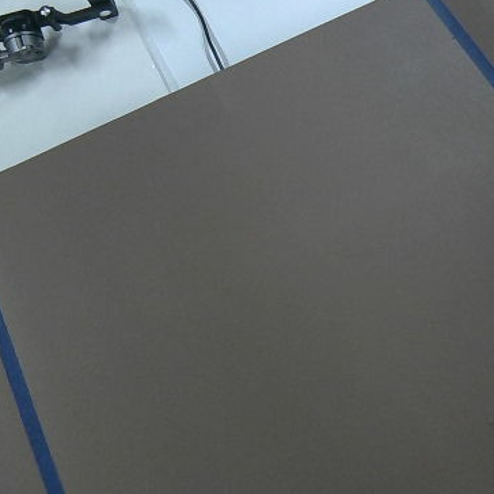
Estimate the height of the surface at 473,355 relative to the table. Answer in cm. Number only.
0.0
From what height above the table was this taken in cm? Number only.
41.7
